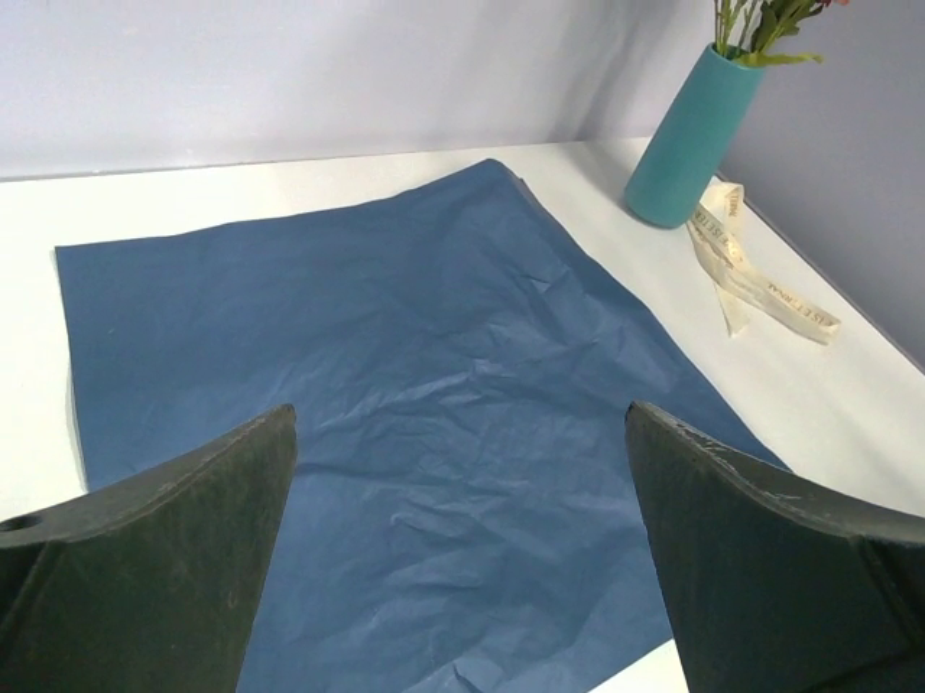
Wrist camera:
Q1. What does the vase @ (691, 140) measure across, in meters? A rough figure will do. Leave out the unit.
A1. 0.09

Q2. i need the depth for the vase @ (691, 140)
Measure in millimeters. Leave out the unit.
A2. 683

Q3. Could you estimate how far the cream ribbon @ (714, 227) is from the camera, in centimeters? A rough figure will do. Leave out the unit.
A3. 77

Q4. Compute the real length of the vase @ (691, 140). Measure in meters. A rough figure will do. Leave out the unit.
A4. 0.21

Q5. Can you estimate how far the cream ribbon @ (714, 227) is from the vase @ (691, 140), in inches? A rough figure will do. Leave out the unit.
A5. 5

